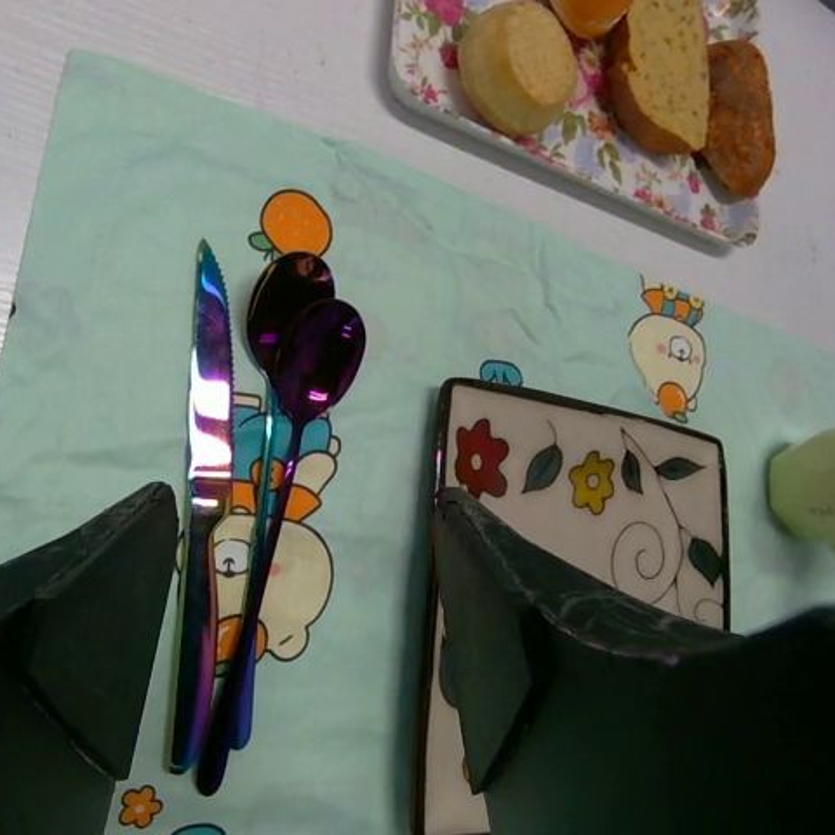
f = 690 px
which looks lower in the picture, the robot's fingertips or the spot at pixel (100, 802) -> The spot at pixel (100, 802) is lower in the picture.
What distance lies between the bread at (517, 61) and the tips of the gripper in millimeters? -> Around 290 millimetres, I'd say.
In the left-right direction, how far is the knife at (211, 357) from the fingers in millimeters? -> Probably 45 millimetres left.
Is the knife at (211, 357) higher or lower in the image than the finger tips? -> In the image, the knife at (211, 357) appears higher than the finger tips.
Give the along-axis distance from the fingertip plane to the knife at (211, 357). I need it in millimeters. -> The knife at (211, 357): 124 millimetres.
